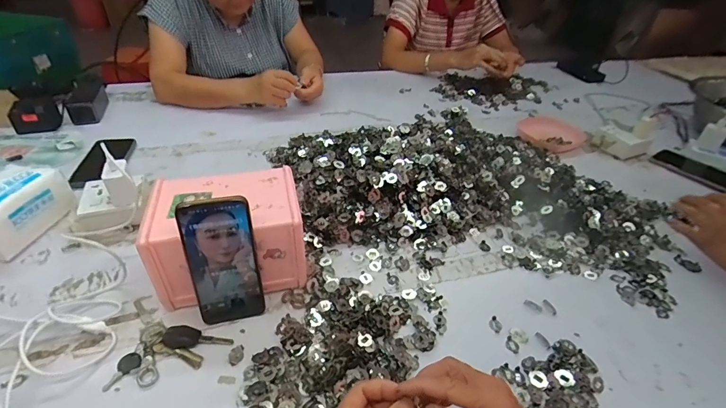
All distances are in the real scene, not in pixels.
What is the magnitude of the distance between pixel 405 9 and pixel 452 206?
0.88 m

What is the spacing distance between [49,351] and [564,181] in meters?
0.82

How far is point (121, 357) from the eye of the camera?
0.43m

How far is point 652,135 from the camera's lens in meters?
1.00

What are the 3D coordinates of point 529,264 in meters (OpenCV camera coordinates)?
(0.256, 0.093, 0.584)

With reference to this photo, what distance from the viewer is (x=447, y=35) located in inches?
52.93

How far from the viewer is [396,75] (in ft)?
3.71

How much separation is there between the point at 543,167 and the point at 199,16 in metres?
0.93

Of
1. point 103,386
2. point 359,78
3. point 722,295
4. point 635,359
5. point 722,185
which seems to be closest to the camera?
point 103,386

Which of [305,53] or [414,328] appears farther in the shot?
[305,53]

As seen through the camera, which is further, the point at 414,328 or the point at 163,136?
the point at 163,136

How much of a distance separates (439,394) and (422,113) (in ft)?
2.64

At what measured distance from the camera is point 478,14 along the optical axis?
1.32m

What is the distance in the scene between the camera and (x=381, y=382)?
0.34 m

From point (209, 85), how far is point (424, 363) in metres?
0.81

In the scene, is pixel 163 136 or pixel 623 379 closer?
pixel 623 379

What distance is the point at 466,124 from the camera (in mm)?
955

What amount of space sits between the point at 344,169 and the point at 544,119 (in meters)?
0.65

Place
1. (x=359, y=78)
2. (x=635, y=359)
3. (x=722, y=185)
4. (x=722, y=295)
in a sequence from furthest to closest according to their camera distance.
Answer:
(x=359, y=78) → (x=722, y=185) → (x=722, y=295) → (x=635, y=359)

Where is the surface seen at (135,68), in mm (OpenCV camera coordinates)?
(-704, -420, 1179)

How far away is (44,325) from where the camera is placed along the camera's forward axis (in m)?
0.44

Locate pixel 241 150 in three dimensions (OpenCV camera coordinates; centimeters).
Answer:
(-25.9, -11.4, 81.3)

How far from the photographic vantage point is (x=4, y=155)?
743 mm
